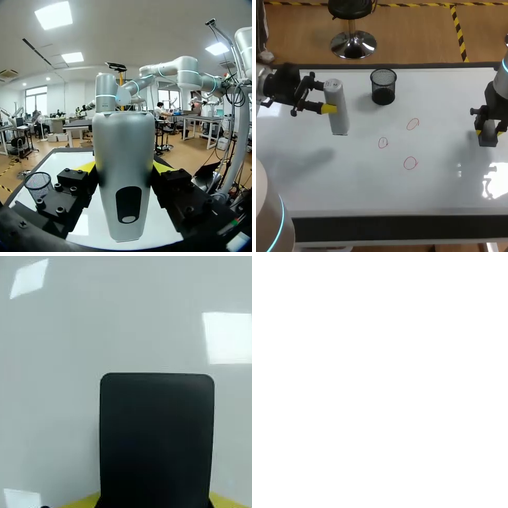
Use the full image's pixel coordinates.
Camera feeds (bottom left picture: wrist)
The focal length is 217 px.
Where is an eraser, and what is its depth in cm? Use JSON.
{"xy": [156, 477], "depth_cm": 8.8}
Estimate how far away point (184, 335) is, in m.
0.155
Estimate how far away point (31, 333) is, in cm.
16.6
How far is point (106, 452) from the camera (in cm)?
8.9
